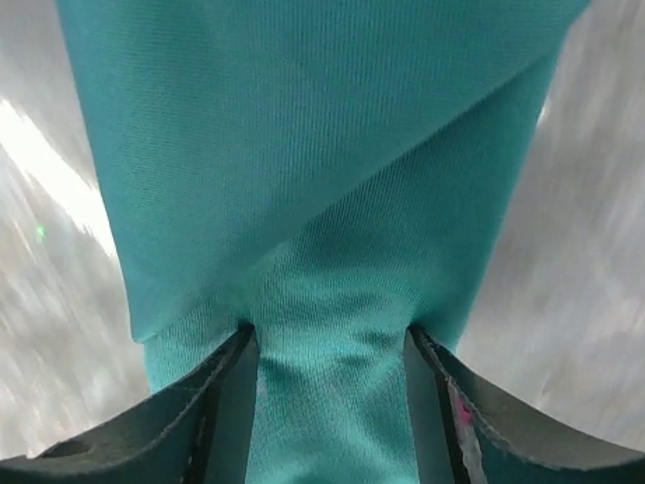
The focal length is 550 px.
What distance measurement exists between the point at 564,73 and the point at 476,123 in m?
0.02

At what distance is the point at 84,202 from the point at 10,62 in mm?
33

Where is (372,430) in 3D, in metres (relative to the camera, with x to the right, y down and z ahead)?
(0.015, 0.057, 0.163)

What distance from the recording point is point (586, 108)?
11.0 centimetres

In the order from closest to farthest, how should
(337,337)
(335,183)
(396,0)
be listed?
(396,0) < (335,183) < (337,337)

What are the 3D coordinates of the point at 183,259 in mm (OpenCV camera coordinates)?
(-33, 4, 133)

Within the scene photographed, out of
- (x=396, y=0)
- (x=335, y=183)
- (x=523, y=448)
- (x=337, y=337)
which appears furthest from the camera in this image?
(x=337, y=337)

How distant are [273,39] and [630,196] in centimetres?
8.6

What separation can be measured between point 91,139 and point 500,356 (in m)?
0.12

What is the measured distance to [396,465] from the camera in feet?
0.55

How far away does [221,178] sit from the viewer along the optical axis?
4.72 inches

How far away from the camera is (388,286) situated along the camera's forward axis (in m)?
0.14

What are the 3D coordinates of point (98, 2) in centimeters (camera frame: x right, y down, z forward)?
(-4.0, -4.3, 10.0)

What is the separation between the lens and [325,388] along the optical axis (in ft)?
0.52

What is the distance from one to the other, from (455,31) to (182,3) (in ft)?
0.16

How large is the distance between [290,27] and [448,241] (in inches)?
2.36

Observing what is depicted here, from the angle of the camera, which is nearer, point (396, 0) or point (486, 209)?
point (396, 0)

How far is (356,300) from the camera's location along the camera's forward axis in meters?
0.14

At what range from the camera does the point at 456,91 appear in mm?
109

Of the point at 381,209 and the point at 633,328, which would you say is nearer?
the point at 381,209

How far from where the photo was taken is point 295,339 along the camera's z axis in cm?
14.8

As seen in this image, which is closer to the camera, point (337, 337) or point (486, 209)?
point (486, 209)

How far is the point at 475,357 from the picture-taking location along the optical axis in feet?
0.52
